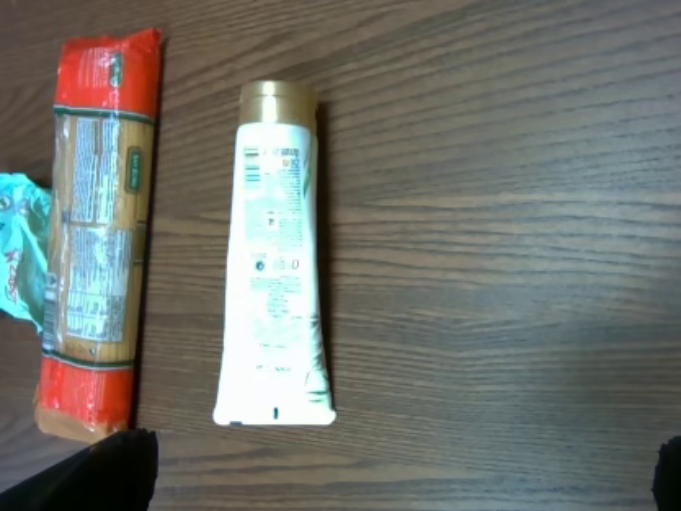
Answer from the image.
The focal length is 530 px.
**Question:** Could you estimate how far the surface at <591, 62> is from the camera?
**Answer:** 277 mm.

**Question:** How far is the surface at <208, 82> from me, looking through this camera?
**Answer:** 401 mm.

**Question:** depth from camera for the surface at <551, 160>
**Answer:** 286 mm.

